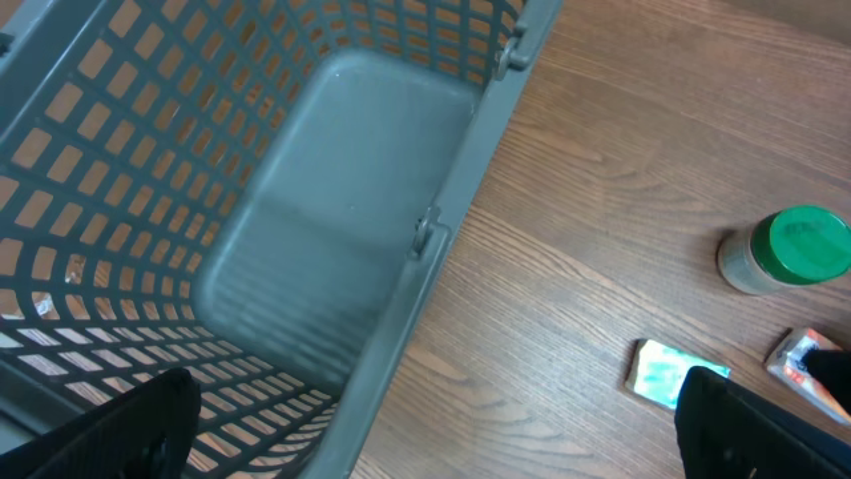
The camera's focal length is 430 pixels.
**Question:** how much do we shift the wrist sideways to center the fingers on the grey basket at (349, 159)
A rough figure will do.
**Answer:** Something like 3 inches to the left.

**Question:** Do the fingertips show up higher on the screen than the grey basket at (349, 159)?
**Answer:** No.

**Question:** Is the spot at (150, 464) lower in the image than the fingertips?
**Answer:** Yes.

